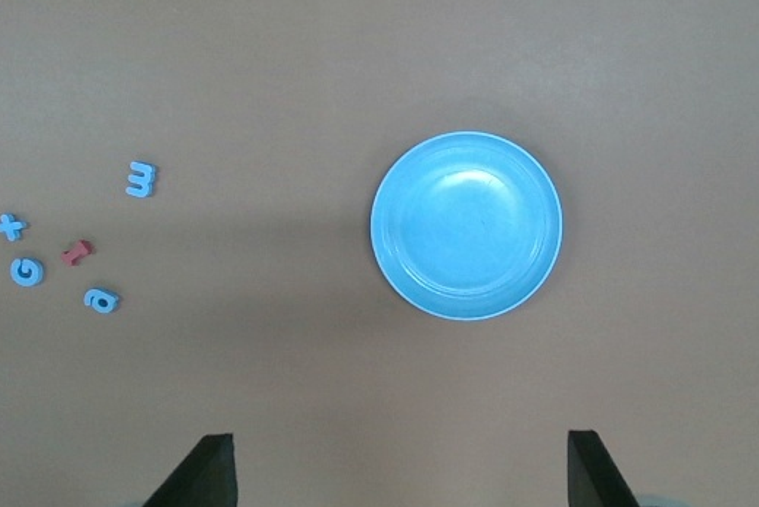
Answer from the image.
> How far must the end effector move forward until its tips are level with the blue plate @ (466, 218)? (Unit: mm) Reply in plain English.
Depth-wise, along the approach, the blue plate @ (466, 218) lies in front of the fingers by 445 mm.
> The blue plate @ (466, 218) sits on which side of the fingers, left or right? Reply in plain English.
To reach the blue plate @ (466, 218), the hand has to go right.
